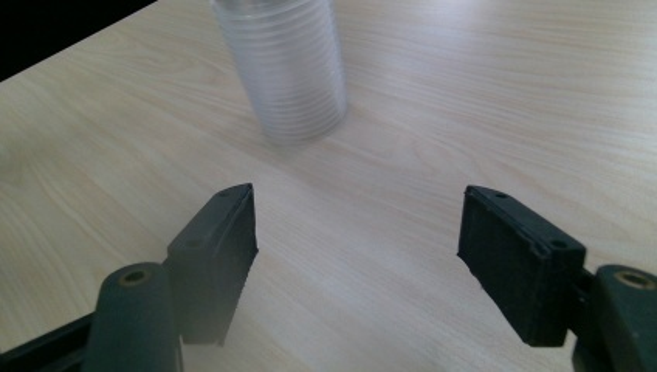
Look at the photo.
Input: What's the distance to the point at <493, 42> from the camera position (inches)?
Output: 11 in.
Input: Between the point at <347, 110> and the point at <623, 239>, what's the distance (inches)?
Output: 7 in.
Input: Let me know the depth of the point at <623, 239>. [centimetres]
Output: 16 cm.
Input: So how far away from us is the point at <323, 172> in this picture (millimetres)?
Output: 218 mm.
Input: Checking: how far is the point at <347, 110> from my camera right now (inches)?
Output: 10 in.
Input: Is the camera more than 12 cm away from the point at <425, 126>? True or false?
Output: True.
